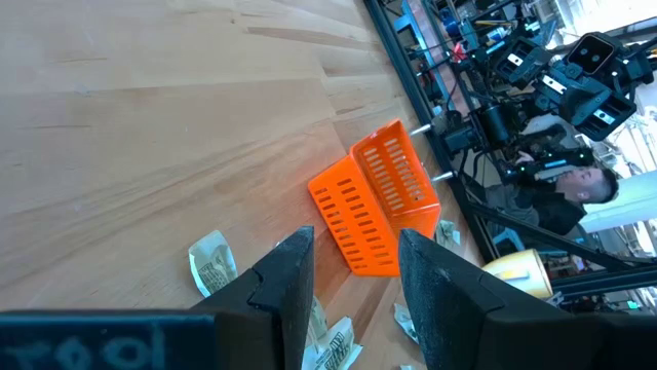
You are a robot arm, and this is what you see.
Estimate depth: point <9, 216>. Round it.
The depth is 5 inches.
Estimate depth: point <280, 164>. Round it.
The depth is 10 inches.
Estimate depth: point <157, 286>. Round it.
The depth is 6 inches.
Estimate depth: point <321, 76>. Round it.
The depth is 15 inches.
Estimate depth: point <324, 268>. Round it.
The depth is 10 inches.
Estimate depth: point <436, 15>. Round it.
The depth is 69 inches.
